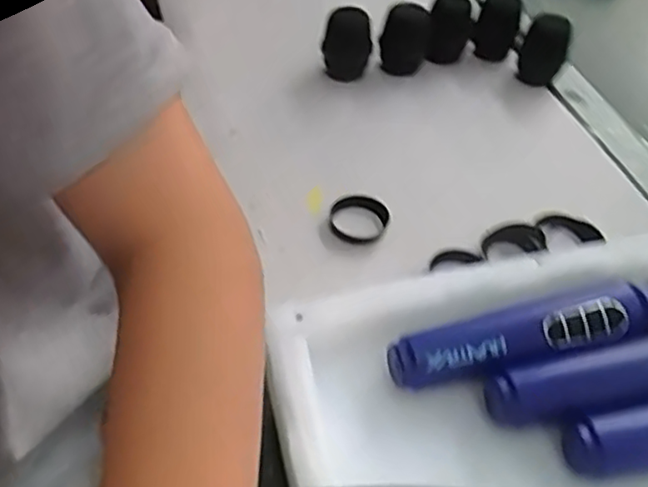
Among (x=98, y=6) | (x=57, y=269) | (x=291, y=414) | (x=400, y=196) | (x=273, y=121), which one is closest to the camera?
(x=98, y=6)

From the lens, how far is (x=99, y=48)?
0.831ft

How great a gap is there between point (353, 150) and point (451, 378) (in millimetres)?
314

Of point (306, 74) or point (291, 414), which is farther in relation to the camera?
point (306, 74)

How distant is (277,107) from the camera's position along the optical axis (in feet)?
2.09

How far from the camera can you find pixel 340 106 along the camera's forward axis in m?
0.62

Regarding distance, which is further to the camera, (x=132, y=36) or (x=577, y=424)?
(x=577, y=424)

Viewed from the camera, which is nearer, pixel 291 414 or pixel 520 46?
pixel 291 414

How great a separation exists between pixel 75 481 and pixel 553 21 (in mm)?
595

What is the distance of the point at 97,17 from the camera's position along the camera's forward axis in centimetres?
25.4

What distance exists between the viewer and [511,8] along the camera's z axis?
0.66m

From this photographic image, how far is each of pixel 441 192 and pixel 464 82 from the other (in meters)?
0.14

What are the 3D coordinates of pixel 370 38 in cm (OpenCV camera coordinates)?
(4.5, -19.9, 62.5)

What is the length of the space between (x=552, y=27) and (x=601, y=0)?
0.41 metres

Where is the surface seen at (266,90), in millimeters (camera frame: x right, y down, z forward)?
(-57, -153, 645)

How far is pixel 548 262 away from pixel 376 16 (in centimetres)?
33.2

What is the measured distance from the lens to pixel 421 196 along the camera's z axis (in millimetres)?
578

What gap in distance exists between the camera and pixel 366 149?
1.988ft

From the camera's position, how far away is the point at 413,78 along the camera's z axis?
0.63 m

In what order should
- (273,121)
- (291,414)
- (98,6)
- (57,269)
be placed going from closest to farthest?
(98,6)
(291,414)
(57,269)
(273,121)

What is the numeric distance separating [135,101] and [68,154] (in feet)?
0.11

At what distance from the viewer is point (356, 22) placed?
613 mm

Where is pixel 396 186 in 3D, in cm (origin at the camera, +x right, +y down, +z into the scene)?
(6.6, -5.2, 58.5)
